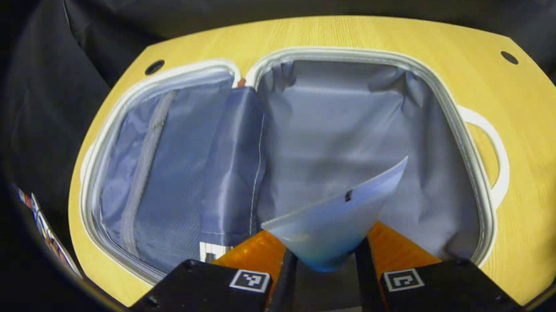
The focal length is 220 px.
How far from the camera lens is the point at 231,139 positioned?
17.9 centimetres

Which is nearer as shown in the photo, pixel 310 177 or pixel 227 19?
pixel 310 177

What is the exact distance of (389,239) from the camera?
10.0 cm

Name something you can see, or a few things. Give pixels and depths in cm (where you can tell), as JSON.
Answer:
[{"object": "open suitcase", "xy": [365, 138], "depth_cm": 21.5}, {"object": "worktop", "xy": [548, 152]}, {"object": "flat tube", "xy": [338, 212]}]

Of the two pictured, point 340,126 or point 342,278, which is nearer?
point 342,278

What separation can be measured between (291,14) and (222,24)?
0.562 feet

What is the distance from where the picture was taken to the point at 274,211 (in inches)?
7.94

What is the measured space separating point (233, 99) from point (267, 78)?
62mm

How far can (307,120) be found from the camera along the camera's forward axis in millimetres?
240

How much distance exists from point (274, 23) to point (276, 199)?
0.414 m

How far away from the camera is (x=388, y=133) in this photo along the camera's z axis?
0.210 metres

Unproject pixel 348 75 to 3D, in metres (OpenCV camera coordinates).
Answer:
(0.080, -0.108, 0.225)

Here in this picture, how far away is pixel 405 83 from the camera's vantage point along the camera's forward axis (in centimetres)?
19.6

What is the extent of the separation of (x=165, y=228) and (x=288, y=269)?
15.6 cm

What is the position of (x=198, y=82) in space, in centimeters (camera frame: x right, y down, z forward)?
(-11.0, -10.3, 25.5)

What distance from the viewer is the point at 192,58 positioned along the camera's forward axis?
15.28 inches

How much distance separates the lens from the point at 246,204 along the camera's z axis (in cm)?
16.8

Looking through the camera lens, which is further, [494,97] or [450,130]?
[494,97]
